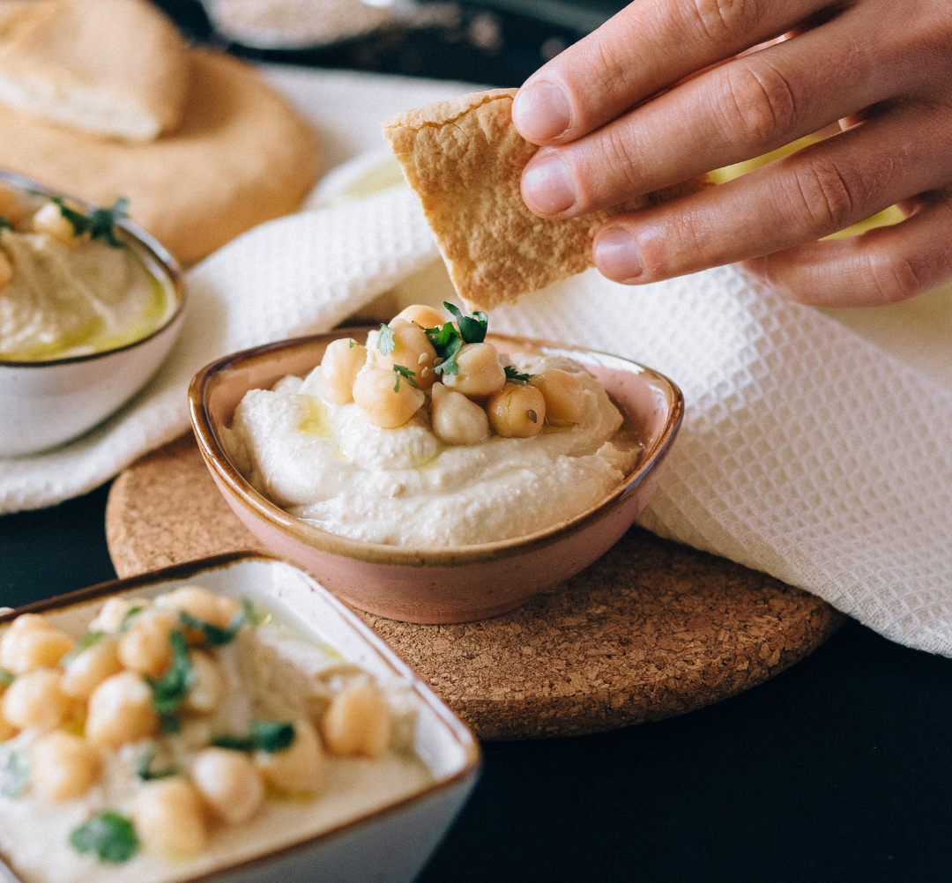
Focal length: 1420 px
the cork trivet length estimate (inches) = 7
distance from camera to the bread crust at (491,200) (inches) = 14
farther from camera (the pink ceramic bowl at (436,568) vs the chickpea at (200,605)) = pink ceramic bowl
